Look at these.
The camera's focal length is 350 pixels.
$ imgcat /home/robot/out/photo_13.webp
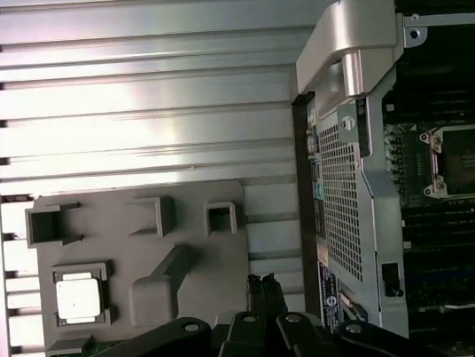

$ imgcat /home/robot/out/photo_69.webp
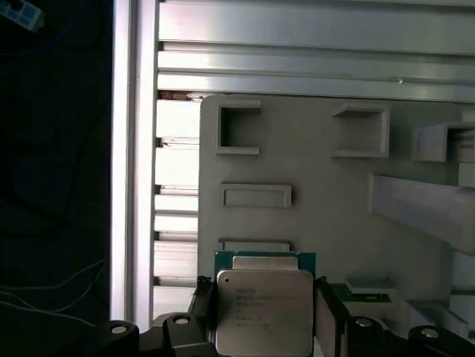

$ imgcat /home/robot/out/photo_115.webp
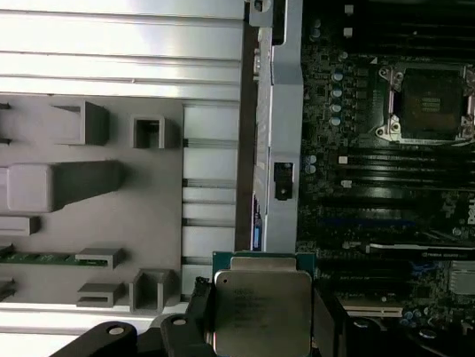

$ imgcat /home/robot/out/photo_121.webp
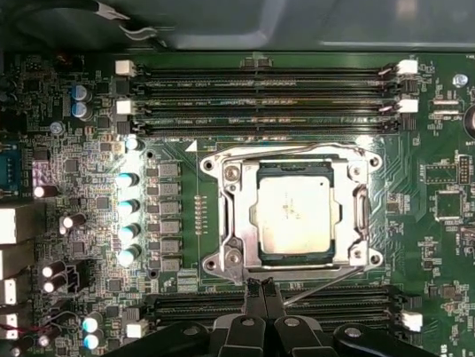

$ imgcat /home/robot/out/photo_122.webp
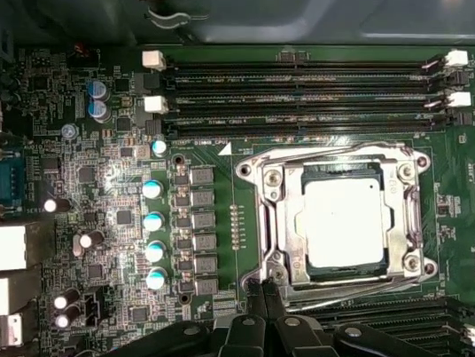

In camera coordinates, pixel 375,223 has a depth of 17 centimeters.
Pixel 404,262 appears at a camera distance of 18 centimeters.
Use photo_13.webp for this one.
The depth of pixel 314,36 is 25 centimeters.
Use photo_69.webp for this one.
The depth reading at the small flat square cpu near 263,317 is 15 centimeters.
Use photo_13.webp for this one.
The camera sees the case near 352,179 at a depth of 23 centimeters.
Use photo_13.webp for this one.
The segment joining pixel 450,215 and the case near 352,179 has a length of 19 centimeters.
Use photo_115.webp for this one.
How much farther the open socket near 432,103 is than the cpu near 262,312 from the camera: 18 centimeters.
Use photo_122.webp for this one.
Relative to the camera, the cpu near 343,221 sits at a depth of 17 centimeters.
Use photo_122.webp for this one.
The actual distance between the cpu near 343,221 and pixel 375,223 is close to 2 centimeters.
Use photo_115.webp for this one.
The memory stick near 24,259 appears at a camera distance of 34 centimeters.
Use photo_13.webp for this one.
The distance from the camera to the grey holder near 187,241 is 37 centimeters.
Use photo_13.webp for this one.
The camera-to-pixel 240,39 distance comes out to 37 centimeters.
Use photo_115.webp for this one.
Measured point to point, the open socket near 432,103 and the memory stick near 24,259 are 42 centimeters apart.
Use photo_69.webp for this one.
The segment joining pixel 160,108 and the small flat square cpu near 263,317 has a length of 20 centimeters.
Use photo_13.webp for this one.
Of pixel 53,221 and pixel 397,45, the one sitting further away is pixel 53,221.
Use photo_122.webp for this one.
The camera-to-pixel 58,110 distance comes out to 17 centimeters.
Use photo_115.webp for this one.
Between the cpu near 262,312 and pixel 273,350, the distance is 2 centimeters.
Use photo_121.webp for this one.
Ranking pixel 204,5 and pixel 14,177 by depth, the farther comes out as pixel 14,177.
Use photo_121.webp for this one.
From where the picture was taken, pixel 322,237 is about 20 centimeters away.
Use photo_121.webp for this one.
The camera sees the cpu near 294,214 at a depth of 19 centimeters.
